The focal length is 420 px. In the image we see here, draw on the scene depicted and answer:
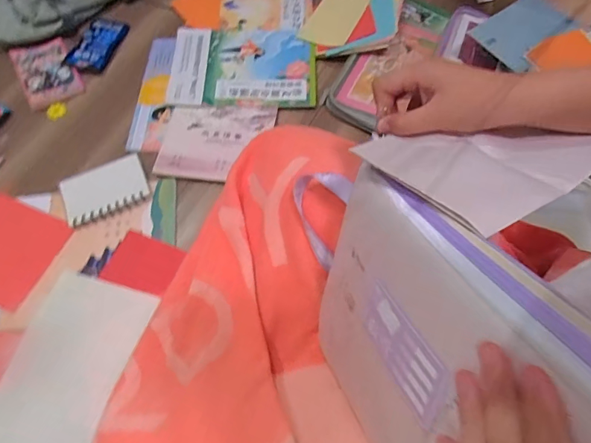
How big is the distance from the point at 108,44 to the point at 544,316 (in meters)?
0.863

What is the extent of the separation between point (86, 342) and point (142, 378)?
0.547ft

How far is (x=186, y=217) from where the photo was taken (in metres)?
0.642

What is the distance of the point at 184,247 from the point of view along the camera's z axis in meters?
0.623

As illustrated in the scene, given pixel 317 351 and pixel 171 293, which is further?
pixel 171 293

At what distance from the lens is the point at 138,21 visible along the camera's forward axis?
2.762 ft

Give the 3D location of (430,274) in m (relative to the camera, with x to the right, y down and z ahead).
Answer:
(0.084, 0.033, 0.262)

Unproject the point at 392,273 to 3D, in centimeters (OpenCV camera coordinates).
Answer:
(6.9, 3.7, 30.0)

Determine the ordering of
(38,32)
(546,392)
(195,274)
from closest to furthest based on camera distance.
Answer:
(546,392), (195,274), (38,32)

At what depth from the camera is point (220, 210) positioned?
1.679 ft

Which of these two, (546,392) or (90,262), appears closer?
(546,392)

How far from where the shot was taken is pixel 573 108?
13.35 inches

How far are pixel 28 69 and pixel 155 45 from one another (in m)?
0.231

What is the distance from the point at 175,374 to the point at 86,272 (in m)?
0.252

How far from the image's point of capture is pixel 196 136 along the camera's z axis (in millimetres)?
703

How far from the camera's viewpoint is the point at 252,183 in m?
0.498

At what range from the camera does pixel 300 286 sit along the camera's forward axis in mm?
461

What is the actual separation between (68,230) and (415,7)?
0.733 meters

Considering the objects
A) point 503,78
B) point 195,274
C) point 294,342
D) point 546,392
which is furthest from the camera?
point 195,274

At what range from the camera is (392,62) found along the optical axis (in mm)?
732

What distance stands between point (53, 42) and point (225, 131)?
40.0 cm

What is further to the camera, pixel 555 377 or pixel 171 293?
pixel 171 293

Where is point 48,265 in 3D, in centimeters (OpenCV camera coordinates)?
(-35.6, 6.4, 60.6)
